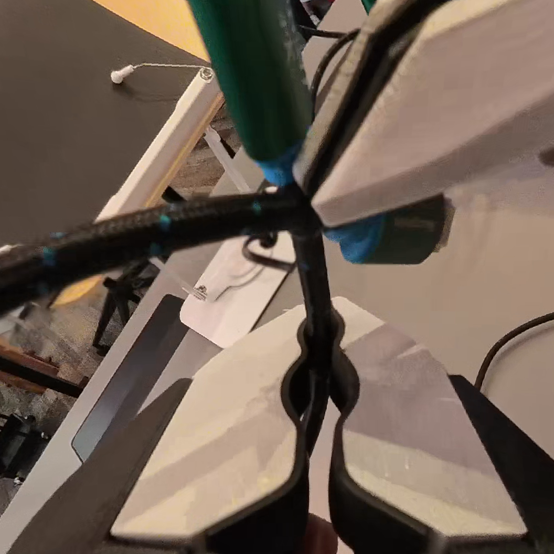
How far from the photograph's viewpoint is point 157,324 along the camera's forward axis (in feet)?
2.085

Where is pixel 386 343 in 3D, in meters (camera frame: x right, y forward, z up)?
(0.028, 0.101, -0.017)

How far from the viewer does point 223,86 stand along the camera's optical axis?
69 mm

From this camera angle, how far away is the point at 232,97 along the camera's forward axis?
0.228ft

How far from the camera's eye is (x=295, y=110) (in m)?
0.070

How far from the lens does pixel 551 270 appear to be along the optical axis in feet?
0.939

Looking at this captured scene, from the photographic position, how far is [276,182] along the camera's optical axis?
0.245 ft

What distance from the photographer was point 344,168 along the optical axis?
0.205 feet

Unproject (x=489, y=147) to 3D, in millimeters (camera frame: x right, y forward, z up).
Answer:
(28, 54, 16)

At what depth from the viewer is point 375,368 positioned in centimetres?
9.2

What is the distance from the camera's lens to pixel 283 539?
6.6cm
